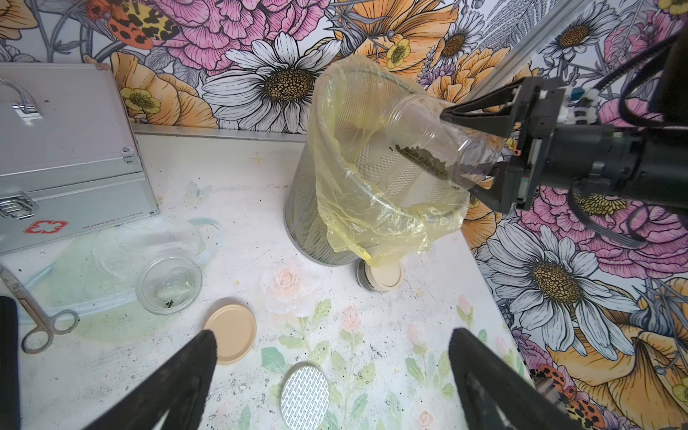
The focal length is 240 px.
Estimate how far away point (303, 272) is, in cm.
48.5
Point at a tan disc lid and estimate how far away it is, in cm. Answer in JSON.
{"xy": [230, 323], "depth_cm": 38.8}
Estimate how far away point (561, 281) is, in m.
0.607
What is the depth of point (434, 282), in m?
0.612
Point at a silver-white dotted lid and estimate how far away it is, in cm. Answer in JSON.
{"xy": [304, 404], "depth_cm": 38.5}
